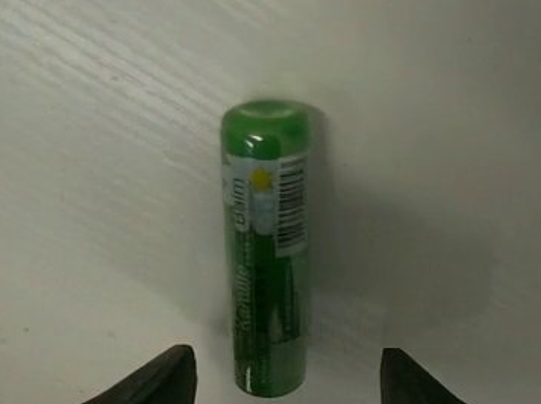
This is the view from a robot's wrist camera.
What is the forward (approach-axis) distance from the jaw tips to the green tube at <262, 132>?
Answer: Looking down the gripper's axis, the fingertips are behind the green tube at <262, 132> by 1.3cm.
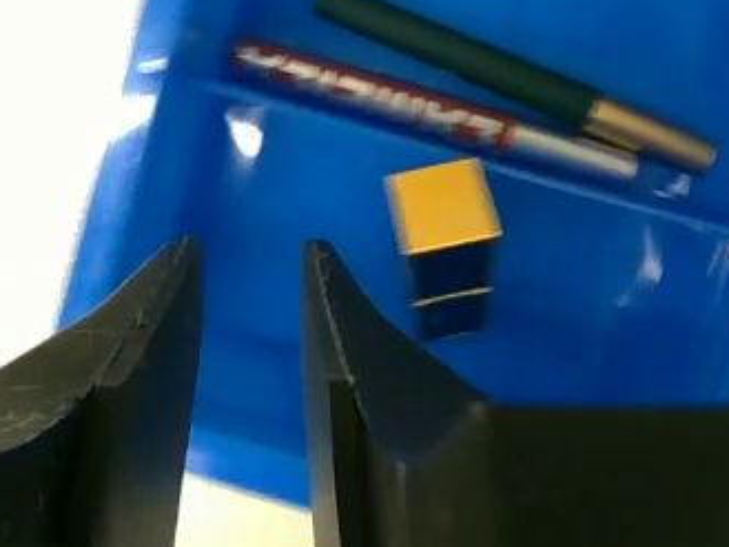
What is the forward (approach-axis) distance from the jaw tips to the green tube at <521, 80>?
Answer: Looking down the gripper's axis, the fingertips are behind the green tube at <521, 80> by 10.9cm.
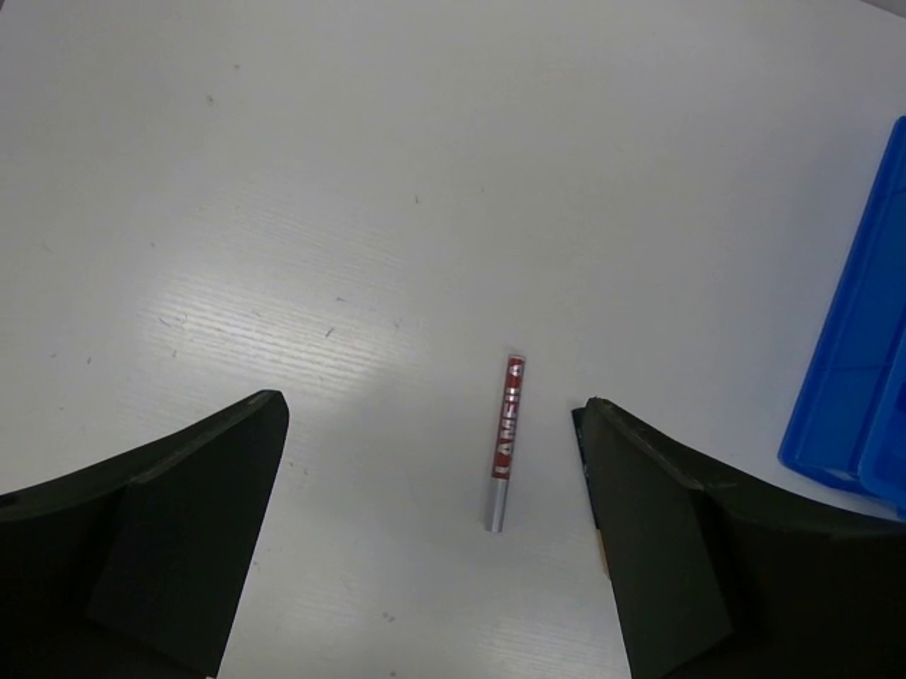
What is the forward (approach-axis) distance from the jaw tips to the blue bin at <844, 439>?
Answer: Looking down the gripper's axis, the fingertips are behind the blue bin at <844, 439> by 12.1cm.
